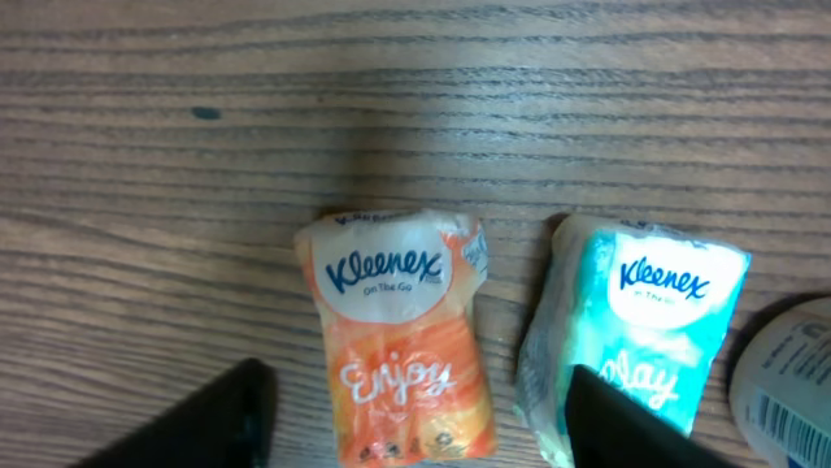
[request] What's the sideways correction so the jaws line up with the teal packet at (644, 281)?
[reply] 6.3 cm to the right
[request] How much higher or lower than the tool line is the teal packet, as seen by the wrist camera?
[reply] 1.0 cm up
[request] How far ahead of the fingertips is the teal packet, measured along the gripper's pointing direction?
[reply] 2.7 cm
